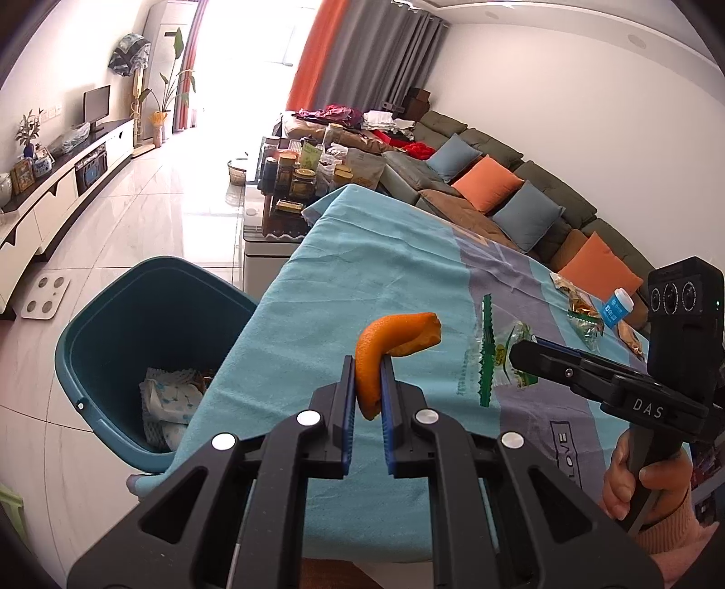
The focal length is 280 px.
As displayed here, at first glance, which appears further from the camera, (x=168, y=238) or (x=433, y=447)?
(x=168, y=238)

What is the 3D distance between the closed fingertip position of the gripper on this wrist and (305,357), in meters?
0.055

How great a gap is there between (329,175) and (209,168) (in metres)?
1.524

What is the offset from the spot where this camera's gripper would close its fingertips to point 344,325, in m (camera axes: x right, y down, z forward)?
(-0.017, -0.009, 0.067)

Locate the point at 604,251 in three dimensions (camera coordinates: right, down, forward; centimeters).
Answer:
(119.4, -19.2, 100.2)

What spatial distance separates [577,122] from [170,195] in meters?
2.832

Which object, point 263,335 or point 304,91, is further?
point 304,91

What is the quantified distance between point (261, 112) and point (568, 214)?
389.9cm

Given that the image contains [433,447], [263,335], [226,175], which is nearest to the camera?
[433,447]

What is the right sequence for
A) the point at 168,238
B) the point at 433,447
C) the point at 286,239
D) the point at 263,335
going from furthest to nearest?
the point at 168,238 > the point at 286,239 > the point at 263,335 > the point at 433,447

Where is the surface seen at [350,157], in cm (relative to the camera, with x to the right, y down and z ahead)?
(-6.6, -51.0, 98.4)

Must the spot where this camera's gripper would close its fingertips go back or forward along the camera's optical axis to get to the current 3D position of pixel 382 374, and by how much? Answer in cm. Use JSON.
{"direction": "back", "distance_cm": 2.6}

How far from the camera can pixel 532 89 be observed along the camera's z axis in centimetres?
150.3

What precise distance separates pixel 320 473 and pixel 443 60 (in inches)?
148.47

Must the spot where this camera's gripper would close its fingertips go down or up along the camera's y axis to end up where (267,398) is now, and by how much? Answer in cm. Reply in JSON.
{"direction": "down", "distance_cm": 2.6}

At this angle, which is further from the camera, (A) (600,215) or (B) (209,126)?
(B) (209,126)

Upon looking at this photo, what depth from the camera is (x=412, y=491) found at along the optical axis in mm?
121

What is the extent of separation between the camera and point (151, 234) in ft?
3.655

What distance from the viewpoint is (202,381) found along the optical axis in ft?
0.914

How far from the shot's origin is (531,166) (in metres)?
1.555

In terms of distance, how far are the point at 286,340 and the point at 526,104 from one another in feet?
8.167

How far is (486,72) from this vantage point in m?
1.890

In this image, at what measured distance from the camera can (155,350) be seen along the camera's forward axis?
25.1 cm

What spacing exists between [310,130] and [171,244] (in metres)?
1.275

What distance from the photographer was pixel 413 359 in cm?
19.8

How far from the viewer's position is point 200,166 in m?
1.783

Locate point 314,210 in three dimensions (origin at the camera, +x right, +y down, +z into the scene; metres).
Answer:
(-0.090, -0.134, 0.448)
